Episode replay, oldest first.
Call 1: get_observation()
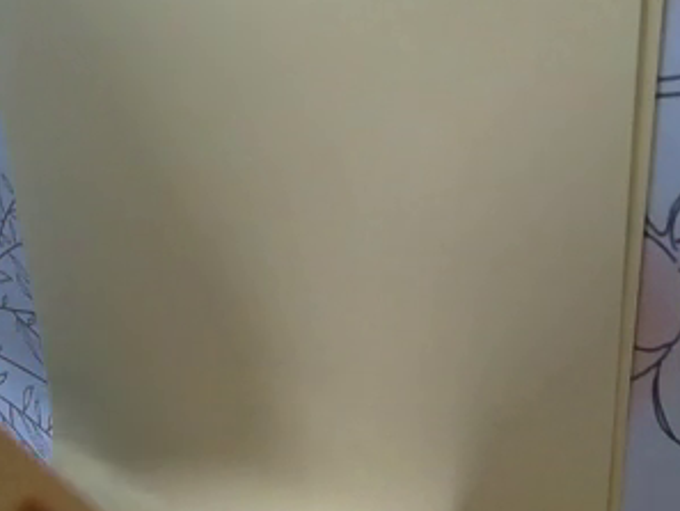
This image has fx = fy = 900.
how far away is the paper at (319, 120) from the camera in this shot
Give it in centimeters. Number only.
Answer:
9
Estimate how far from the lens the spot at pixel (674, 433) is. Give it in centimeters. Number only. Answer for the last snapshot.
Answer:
7
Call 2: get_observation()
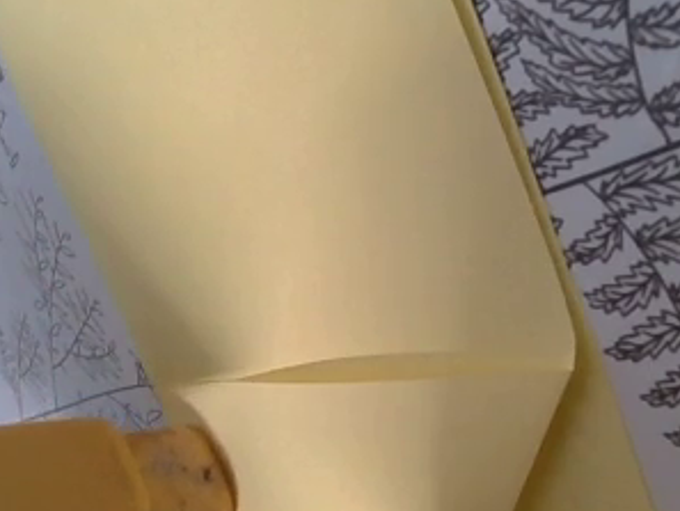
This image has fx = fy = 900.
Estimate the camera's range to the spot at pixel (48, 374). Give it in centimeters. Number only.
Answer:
22
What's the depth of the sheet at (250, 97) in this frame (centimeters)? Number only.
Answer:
10
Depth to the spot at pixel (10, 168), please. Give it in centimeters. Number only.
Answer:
18
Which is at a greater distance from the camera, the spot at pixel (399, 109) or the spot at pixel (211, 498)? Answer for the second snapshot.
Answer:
spot at pixel (211, 498)
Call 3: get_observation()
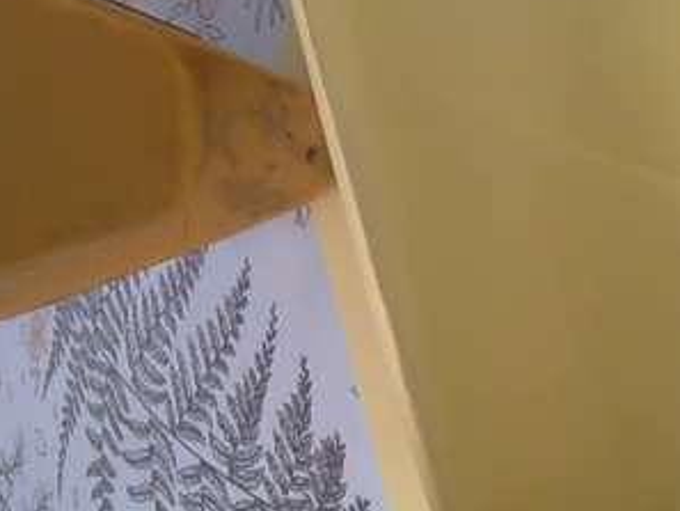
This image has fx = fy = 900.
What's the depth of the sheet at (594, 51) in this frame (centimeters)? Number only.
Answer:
9
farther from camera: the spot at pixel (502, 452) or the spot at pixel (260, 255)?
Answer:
spot at pixel (260, 255)
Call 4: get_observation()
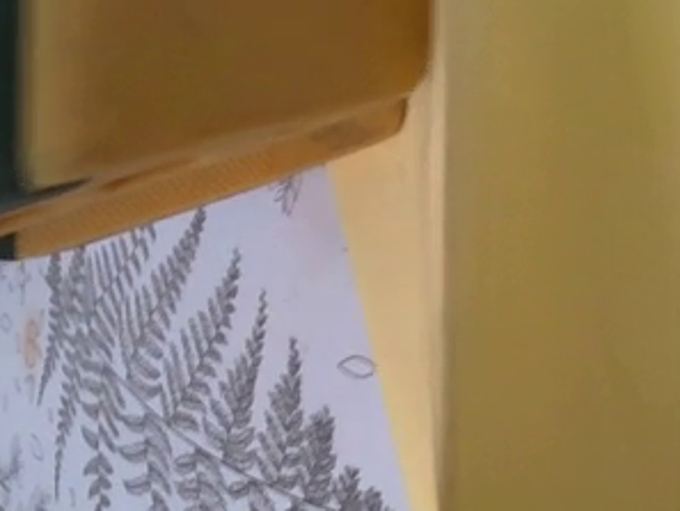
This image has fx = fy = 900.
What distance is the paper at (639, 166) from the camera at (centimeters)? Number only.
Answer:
10
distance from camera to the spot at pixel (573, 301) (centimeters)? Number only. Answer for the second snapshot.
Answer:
7
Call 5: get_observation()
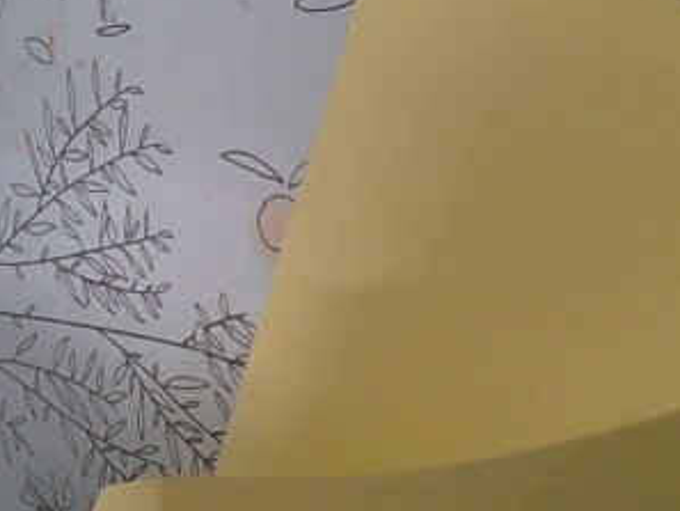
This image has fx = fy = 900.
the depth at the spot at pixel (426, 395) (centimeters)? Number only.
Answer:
11
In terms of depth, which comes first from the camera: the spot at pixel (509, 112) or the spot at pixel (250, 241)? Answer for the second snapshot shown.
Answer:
spot at pixel (509, 112)
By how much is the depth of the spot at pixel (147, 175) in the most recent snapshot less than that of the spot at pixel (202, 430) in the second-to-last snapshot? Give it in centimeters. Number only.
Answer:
4
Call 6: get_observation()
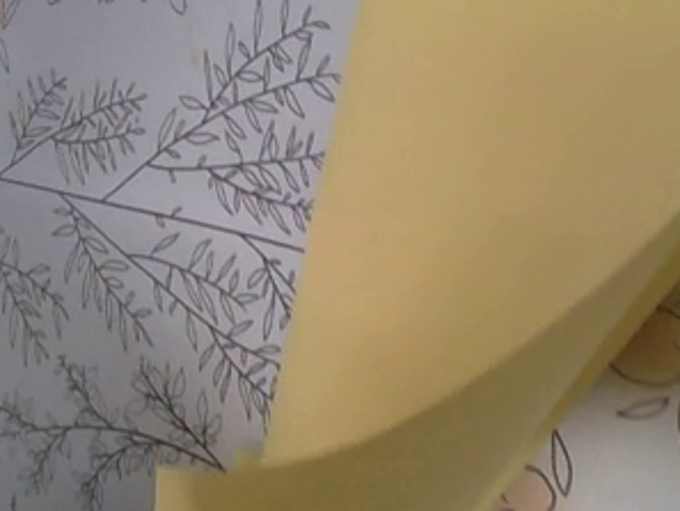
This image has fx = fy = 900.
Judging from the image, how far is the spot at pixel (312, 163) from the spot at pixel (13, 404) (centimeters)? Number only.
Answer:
11
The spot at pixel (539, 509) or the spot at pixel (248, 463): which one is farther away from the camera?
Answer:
spot at pixel (248, 463)
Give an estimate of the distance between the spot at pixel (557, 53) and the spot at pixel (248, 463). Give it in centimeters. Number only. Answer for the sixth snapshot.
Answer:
9
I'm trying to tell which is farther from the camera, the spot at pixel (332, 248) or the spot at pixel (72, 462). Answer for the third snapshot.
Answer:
spot at pixel (72, 462)
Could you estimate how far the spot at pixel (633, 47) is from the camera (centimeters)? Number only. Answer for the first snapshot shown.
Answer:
6
